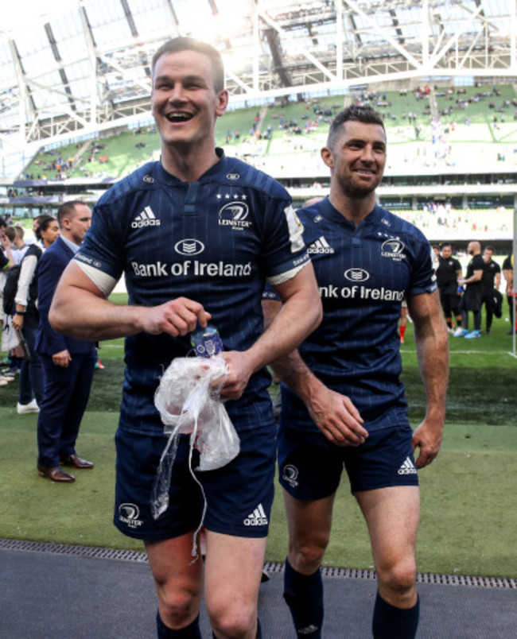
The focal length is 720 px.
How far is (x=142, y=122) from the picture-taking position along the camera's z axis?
54.3 meters

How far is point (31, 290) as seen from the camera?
6469 millimetres

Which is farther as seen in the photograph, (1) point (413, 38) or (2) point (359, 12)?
(1) point (413, 38)

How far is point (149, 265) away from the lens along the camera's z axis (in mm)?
2021

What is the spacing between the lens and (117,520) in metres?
2.14

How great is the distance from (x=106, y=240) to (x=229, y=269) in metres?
0.37

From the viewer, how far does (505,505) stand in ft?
14.6

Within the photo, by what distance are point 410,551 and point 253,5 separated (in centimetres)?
3332

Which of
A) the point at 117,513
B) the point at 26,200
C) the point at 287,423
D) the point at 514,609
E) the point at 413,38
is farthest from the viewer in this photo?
the point at 26,200

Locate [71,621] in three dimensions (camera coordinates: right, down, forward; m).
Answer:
(-0.79, 1.27, 3.04)

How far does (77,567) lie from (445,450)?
3224mm

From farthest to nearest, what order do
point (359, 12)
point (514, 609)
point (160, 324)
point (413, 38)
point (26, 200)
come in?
point (26, 200)
point (413, 38)
point (359, 12)
point (514, 609)
point (160, 324)

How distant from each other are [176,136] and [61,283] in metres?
0.53

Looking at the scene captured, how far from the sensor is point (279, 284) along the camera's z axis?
2.11m

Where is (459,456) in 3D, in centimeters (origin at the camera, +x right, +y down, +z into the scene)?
(154, 105, 554)

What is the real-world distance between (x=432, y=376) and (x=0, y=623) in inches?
80.4

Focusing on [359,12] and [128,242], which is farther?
[359,12]

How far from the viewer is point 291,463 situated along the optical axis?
2557 millimetres

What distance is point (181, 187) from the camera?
206cm

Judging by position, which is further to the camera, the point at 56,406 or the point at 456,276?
the point at 456,276

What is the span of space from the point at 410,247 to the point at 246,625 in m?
1.42

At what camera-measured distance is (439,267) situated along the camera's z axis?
13.5 metres

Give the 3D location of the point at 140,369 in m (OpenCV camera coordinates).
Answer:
(-0.34, 0.14, 2.09)
